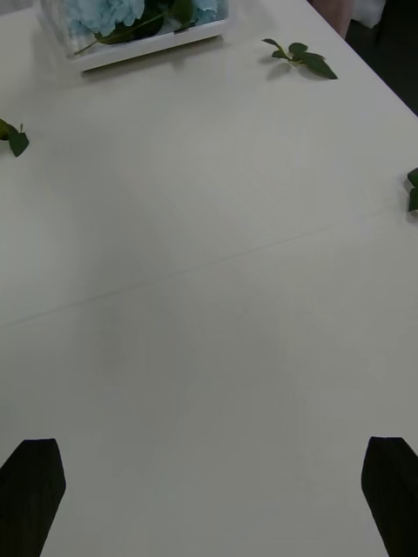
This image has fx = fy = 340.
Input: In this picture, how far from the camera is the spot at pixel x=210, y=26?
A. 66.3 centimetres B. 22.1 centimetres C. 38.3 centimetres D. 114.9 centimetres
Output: A
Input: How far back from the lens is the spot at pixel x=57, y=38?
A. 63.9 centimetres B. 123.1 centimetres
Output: A
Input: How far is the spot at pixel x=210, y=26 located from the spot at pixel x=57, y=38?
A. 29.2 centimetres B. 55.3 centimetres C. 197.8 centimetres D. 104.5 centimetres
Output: A
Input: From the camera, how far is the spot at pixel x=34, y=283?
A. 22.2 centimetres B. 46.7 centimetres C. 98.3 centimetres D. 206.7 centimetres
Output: B
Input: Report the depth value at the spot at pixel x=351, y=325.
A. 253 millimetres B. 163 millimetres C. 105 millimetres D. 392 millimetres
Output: D
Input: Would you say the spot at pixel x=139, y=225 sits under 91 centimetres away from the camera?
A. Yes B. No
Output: A
